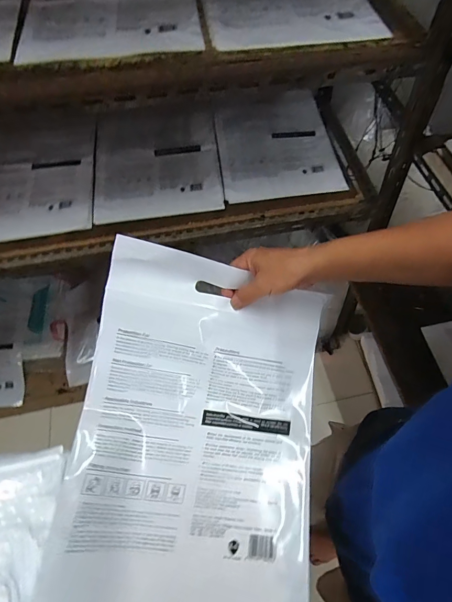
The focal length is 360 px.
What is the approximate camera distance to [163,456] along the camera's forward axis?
45.6cm

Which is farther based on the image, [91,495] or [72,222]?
[72,222]

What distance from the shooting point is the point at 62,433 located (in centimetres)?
141.9

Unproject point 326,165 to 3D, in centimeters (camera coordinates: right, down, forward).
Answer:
(27.5, -34.5, 97.8)

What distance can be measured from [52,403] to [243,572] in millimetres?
1269

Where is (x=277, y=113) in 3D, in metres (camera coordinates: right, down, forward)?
(0.162, -0.530, 1.112)

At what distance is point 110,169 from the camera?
3.299 feet

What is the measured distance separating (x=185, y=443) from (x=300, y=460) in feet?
0.515

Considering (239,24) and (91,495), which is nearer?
(91,495)

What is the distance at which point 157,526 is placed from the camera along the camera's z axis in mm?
414

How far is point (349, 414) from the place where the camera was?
1267mm

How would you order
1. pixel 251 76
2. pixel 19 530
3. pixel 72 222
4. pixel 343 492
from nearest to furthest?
pixel 19 530 < pixel 343 492 < pixel 251 76 < pixel 72 222

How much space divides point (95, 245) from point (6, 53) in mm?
354

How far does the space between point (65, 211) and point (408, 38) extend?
31.47 inches

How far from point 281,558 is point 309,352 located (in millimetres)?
266

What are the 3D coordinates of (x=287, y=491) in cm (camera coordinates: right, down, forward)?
(8.2, 25.2, 43.7)

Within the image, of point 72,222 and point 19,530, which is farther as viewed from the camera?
point 72,222

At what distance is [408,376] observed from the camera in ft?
2.754

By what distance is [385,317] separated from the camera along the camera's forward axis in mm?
900

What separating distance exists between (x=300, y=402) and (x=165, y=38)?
663 millimetres

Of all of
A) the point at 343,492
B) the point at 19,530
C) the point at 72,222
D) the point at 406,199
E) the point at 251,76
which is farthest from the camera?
the point at 406,199

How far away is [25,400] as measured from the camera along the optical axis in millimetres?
1451

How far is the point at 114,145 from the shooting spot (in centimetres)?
109.9
